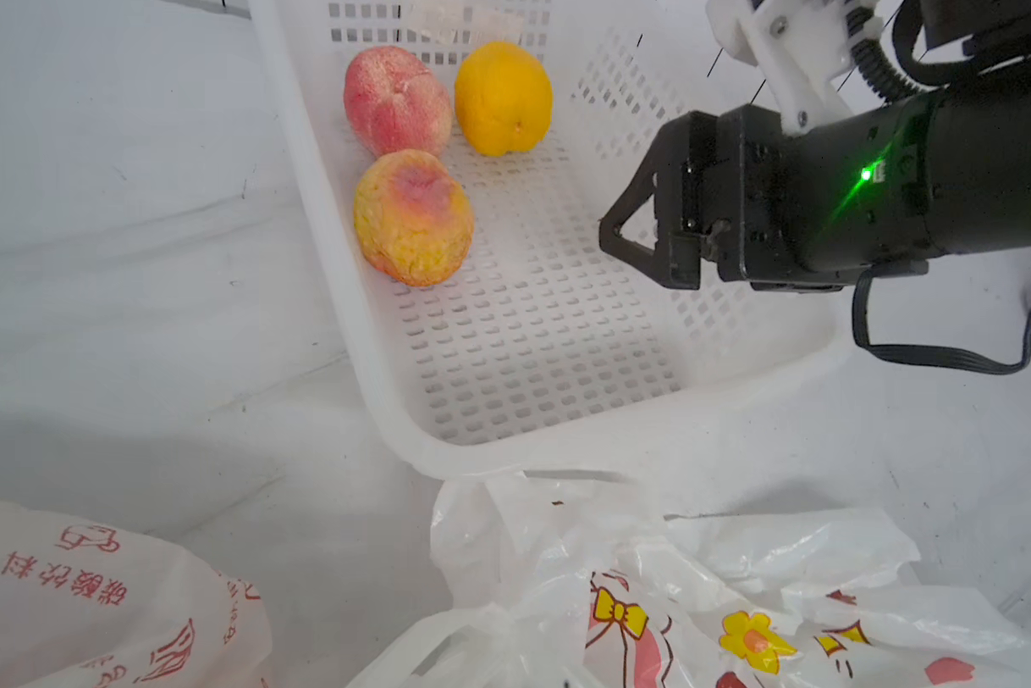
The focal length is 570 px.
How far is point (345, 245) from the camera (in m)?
0.236
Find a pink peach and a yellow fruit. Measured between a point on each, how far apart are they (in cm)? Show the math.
Pink peach: pixel (398, 105), depth ≈ 35.0 cm
Yellow fruit: pixel (505, 91), depth ≈ 37.9 cm
Offset across the image ≈ 6.9 cm
Depth offset = 37.9 - 35.0 = 2.9 cm
Straight-line distance = √(offset across the image² + depth offset²) = √(6.9² + 2.9²) = 7.5 cm
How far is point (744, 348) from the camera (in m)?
0.341
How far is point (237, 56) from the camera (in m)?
0.399
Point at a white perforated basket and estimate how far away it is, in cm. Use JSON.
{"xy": [539, 363], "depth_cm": 36.3}
